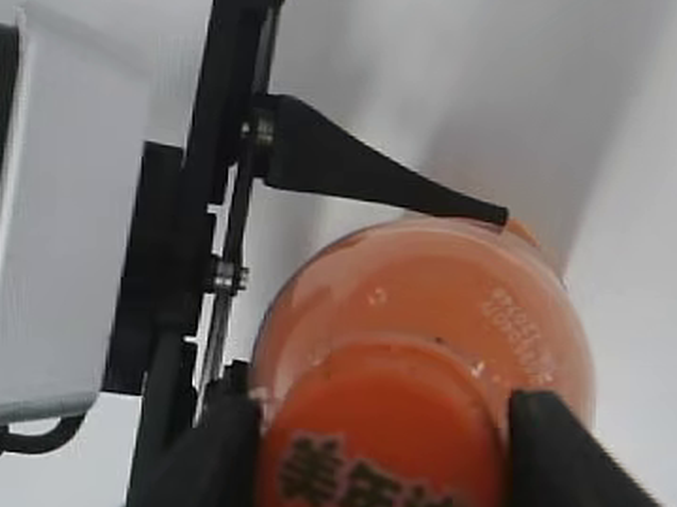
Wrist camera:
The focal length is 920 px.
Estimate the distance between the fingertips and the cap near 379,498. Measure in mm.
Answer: 18 millimeters
